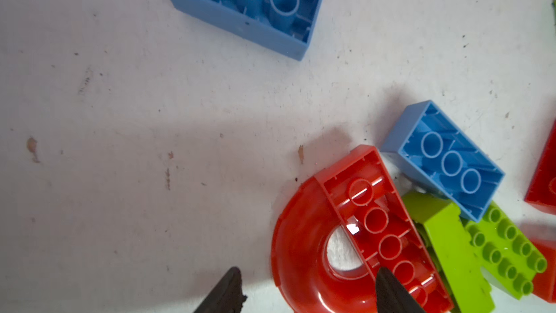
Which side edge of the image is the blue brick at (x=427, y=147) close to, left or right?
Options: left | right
right

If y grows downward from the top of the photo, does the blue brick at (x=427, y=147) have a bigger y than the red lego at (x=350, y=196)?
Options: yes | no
no

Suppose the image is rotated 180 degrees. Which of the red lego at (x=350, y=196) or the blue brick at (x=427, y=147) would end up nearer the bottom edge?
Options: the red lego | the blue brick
the blue brick

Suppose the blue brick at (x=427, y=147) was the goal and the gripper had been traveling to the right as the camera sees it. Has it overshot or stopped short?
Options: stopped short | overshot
stopped short

